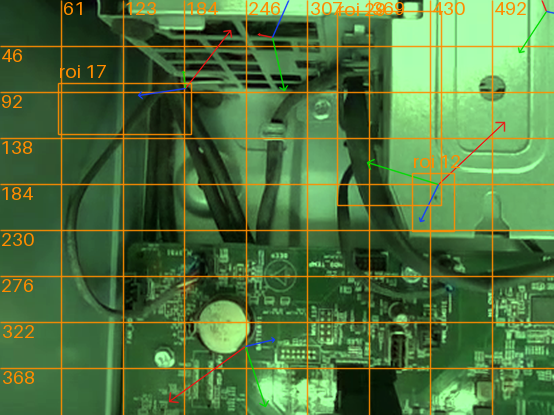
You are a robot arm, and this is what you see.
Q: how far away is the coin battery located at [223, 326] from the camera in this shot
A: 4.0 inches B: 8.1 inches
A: B: 8.1 inches
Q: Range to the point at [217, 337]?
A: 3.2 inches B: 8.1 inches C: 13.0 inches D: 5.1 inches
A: B: 8.1 inches
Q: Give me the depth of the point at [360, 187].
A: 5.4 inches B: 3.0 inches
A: A: 5.4 inches
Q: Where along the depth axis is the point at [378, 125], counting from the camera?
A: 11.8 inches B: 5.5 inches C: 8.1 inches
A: B: 5.5 inches
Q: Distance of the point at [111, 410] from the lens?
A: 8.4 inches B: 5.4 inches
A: A: 8.4 inches
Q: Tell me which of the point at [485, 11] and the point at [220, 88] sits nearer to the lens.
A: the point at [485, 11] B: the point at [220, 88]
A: A: the point at [485, 11]
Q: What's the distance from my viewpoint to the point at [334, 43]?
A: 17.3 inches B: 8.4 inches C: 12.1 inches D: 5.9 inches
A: D: 5.9 inches
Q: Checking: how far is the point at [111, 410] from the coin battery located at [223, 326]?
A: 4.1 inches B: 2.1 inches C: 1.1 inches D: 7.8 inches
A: B: 2.1 inches
